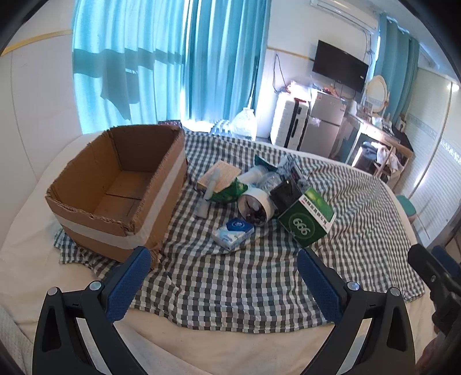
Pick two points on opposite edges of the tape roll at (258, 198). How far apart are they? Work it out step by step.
True size: about 7.6 cm
Opposite edges: (245, 192), (268, 221)
Size in pixels = sqrt((268 - 245)^2 + (221 - 192)^2) = 37 px
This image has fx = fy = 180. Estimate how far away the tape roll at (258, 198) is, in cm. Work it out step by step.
Distance from the camera = focal length * true size / size in pixels = 180 * 7.6 / 37 = 37.0 cm
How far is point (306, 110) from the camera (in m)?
1.463
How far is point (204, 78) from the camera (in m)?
1.781
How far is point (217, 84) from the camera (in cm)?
182.5
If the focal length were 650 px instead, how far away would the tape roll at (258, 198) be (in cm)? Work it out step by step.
Distance from the camera = focal length * true size / size in pixels = 650 * 7.6 / 37 = 133.5 cm
